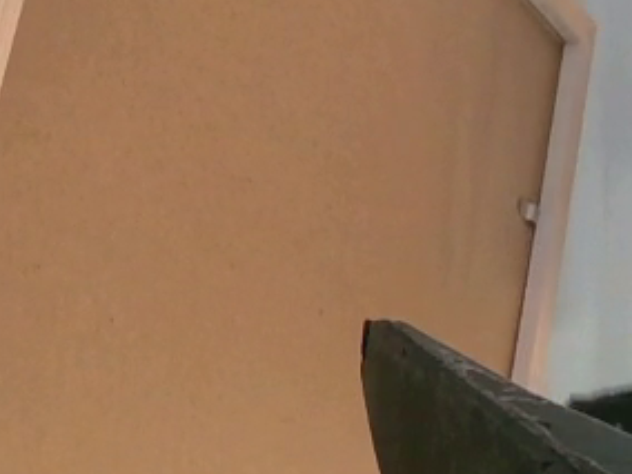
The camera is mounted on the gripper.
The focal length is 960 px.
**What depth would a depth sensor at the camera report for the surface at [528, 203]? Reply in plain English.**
The distance from the camera to the surface at [528, 203] is 0.460 metres.

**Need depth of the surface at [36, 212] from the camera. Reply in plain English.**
Looking through the camera, the surface at [36, 212] is about 0.219 metres away.

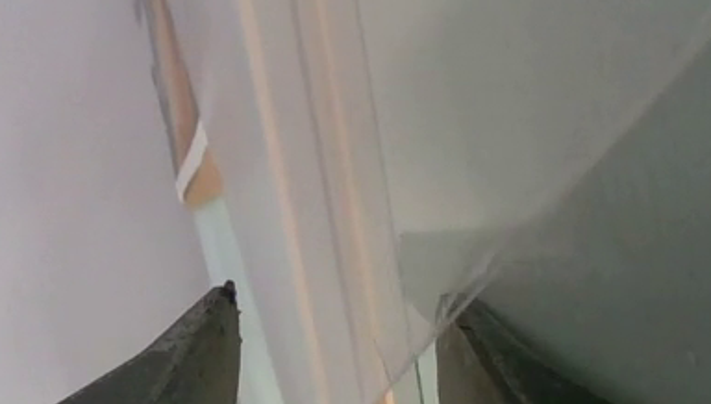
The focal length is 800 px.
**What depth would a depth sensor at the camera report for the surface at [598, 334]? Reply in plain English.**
The distance from the camera to the surface at [598, 334] is 0.104 metres.

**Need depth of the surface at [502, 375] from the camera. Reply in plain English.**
Looking through the camera, the surface at [502, 375] is about 0.101 metres away.

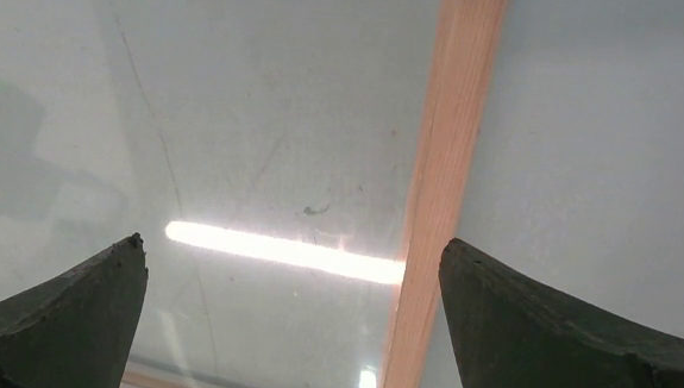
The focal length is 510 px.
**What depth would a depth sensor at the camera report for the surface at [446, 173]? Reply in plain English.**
The distance from the camera to the surface at [446, 173] is 0.207 metres.

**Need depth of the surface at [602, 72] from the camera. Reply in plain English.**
Looking through the camera, the surface at [602, 72] is about 0.180 metres away.

